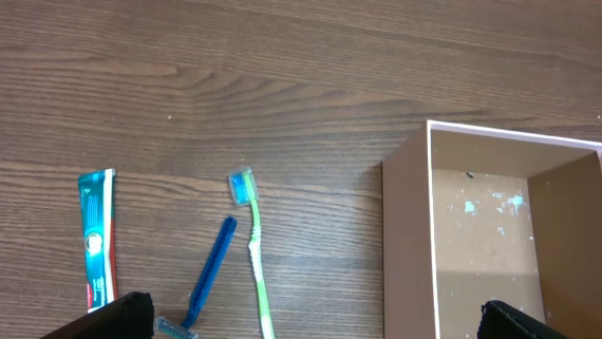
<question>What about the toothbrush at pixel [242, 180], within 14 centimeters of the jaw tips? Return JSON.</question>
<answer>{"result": false}</answer>
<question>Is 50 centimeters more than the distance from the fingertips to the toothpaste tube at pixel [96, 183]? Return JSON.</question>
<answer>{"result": true}</answer>
